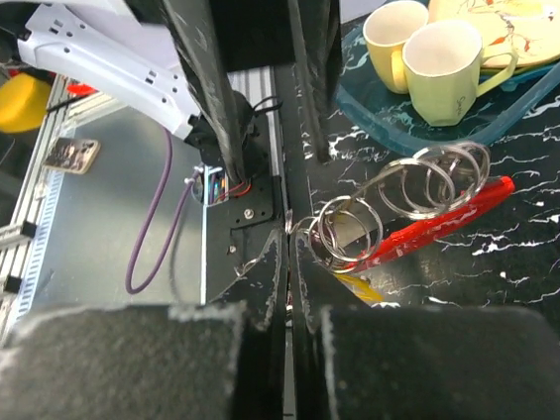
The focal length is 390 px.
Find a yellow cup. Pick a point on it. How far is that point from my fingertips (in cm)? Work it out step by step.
Where the fingertips would meet: at (288, 237), depth ~ 14.9 cm
Yellow cup: at (392, 24), depth ~ 49.0 cm
Forward = object depth - fingertip depth = 49.0 - 14.9 = 34.1 cm
Right of the fingertips ~ 12.7 cm
Down from the fingertips ~ -22.6 cm
Total distance = sqrt(forward**2 + right**2 + down**2) = sqrt(34.1**2 + 12.7**2 + (-22.6)**2) = 42.8 cm
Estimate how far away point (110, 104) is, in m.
0.838
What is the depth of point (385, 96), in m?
0.566
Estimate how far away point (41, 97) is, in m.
2.123
